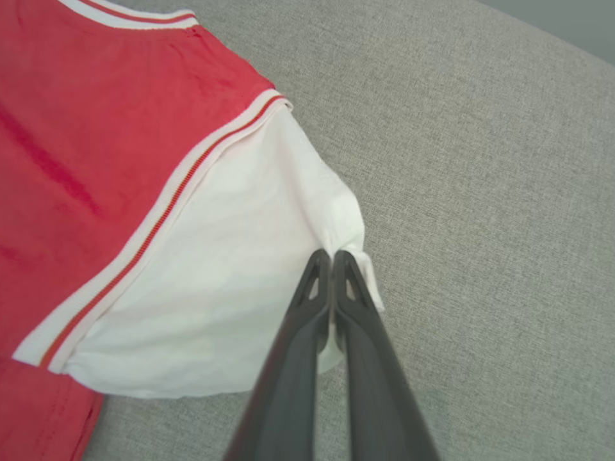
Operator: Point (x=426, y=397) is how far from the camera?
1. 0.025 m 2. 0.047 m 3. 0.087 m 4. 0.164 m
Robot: 4.
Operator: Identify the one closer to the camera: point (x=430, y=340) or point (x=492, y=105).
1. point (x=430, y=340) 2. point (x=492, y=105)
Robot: 1.
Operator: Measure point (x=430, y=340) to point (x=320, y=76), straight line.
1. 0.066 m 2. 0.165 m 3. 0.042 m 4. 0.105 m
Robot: 2.
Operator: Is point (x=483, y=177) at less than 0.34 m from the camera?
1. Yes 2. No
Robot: 1.
